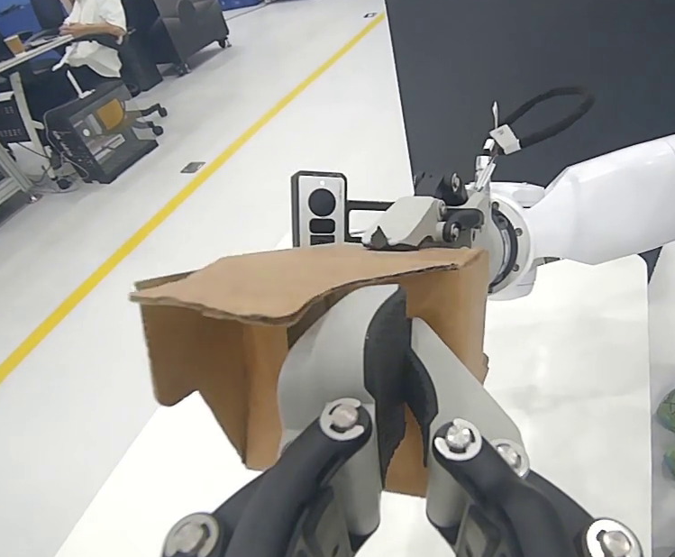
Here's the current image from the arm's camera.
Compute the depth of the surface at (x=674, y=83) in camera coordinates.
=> 85.2 centimetres
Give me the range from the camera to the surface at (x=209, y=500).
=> 48.1 centimetres
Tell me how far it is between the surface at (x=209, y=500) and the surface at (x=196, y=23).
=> 461.6 centimetres
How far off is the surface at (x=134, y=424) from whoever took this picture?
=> 145.6 centimetres
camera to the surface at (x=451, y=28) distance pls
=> 100.0 centimetres
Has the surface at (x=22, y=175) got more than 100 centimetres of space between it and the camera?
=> Yes
